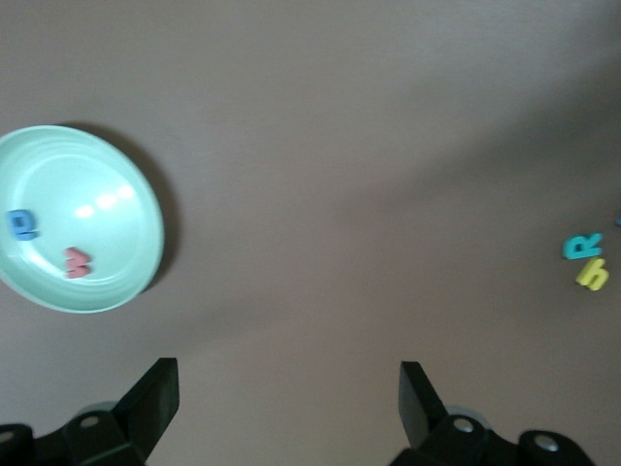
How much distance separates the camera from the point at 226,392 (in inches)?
18.45

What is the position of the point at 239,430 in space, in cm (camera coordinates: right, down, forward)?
(-9.6, 25.1, 48.5)

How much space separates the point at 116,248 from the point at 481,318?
419mm

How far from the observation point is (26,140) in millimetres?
369

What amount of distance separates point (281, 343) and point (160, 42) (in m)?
0.343

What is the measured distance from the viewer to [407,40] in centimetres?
35.3

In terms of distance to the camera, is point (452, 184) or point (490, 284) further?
point (490, 284)

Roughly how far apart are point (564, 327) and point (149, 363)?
49.6 centimetres

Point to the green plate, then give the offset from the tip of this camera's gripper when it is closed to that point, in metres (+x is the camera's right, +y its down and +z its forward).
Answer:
(68, 184), offset (-0.248, -0.117, 0.229)

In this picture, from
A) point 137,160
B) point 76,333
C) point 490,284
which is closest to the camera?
point 137,160

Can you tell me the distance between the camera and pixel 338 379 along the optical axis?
0.460m

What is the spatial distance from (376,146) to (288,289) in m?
0.184

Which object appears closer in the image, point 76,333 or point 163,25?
point 163,25

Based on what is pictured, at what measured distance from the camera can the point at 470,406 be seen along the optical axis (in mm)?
468

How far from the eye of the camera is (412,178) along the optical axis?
1.278 ft

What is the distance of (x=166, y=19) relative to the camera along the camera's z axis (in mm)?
352

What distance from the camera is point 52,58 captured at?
36.3cm

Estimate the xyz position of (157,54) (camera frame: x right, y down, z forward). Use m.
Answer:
(-0.151, -0.176, 0.360)
